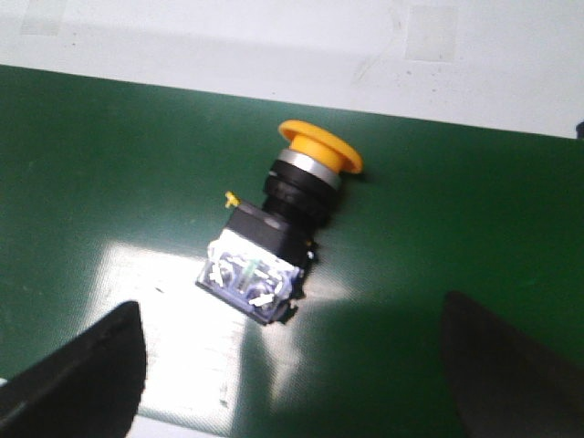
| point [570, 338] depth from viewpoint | 17.8 cm |
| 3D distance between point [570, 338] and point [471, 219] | 5.9 cm |
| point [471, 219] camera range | 19.3 cm |
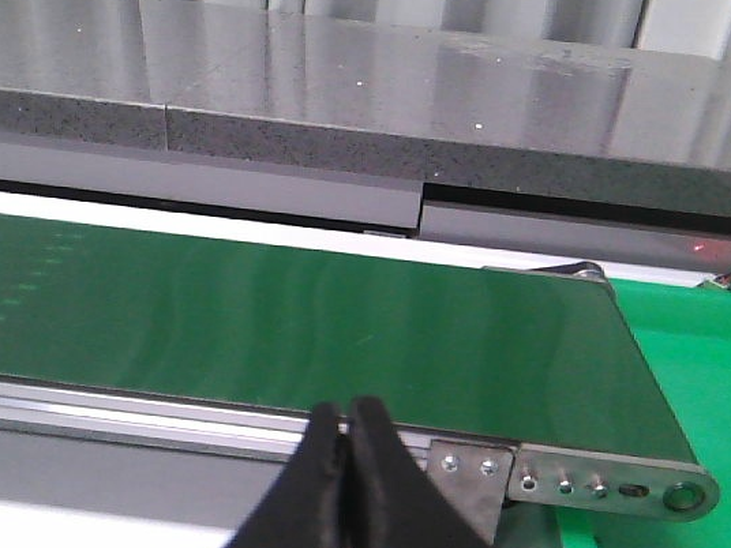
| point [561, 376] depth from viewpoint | 31.6 cm |
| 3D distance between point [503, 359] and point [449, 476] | 6.9 cm |
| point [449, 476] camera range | 27.9 cm |
